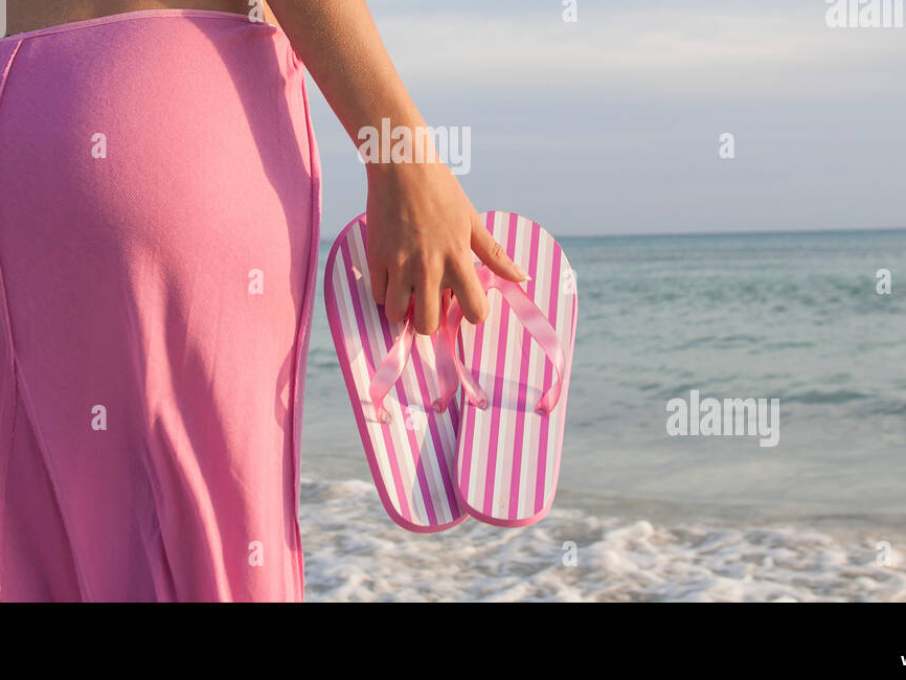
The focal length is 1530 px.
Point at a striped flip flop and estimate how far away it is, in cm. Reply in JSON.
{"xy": [395, 391], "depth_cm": 117.3}
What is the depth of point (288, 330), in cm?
90.2
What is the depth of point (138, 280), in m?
0.86
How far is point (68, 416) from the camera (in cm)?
88.5
